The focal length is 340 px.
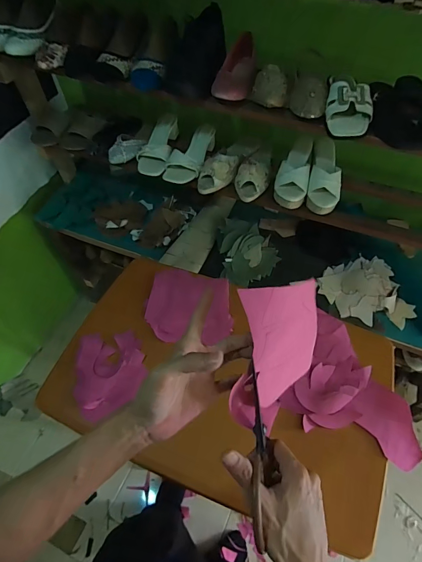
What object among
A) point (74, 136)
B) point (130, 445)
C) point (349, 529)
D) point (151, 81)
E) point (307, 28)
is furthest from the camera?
point (74, 136)

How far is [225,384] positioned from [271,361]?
0.062 m

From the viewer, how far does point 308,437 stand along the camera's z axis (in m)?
0.717

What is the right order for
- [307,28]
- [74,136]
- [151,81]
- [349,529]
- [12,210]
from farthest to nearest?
[12,210], [74,136], [307,28], [151,81], [349,529]

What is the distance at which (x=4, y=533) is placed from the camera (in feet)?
1.071

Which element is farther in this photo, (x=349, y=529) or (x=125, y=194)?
(x=125, y=194)

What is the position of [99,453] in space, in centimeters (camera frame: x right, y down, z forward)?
(-11.5, 17.8, 35.3)

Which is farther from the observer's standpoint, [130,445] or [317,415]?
[317,415]

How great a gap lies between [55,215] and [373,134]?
102.0cm

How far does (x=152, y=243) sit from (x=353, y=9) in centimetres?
80.5

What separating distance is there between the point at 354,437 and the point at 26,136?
1281mm

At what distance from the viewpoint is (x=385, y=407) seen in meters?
0.737

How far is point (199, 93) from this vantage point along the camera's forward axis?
0.773m

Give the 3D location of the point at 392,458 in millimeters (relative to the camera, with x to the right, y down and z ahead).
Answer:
(374, 364, 705)

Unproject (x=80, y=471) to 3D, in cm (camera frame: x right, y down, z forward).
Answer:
(-13.1, 19.2, 34.5)

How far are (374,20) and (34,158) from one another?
3.610ft

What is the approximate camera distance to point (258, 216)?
1201 mm

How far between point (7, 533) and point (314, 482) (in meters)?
0.310

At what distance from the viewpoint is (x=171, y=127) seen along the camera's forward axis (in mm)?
1035

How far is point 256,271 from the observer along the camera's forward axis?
105.6 cm

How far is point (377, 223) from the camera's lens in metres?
1.224

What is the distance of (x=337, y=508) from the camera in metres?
0.656

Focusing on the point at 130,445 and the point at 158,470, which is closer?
the point at 130,445
